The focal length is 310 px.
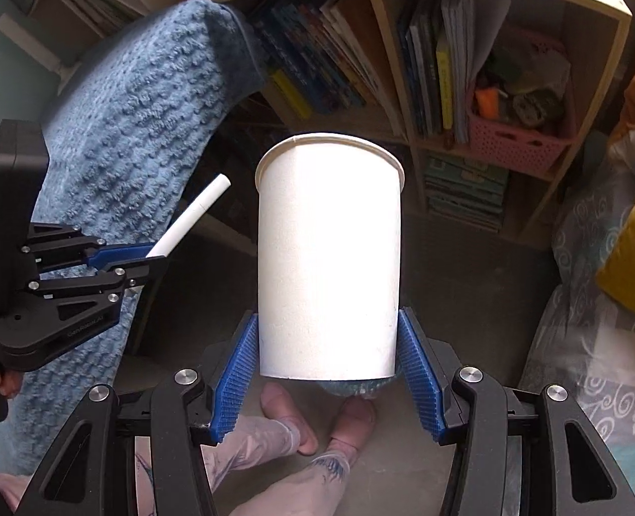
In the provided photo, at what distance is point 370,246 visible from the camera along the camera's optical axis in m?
0.106

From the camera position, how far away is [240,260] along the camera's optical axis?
1056 millimetres

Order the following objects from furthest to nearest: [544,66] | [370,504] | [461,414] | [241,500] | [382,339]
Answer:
[241,500] > [370,504] > [544,66] > [382,339] > [461,414]

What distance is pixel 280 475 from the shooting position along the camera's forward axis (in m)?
0.784

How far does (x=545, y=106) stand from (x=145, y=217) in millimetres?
633

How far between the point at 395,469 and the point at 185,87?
1.002 metres

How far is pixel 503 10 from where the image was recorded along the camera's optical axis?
0.706 feet

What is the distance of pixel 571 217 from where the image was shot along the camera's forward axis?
47.4 cm

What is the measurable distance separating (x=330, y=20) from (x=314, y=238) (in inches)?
15.92

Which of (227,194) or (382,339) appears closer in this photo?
(382,339)

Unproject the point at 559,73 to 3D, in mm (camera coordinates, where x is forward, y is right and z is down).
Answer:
(328, 408, -306)

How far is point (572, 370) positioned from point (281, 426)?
0.638m

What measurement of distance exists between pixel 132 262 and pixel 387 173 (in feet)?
0.573

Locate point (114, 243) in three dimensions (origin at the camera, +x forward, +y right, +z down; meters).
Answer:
(0.334, -0.260, -0.015)

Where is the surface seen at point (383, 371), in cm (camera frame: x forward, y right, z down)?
(10.3, 2.3, 4.1)

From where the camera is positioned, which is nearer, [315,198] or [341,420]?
[315,198]

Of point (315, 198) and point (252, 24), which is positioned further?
point (252, 24)

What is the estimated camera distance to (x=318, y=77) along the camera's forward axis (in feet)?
1.793

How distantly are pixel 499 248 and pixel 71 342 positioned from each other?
931mm

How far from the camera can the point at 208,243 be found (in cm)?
112.3

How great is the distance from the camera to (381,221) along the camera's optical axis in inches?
4.34

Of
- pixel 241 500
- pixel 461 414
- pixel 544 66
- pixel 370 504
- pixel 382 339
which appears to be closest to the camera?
pixel 461 414

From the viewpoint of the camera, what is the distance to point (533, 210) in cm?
58.9
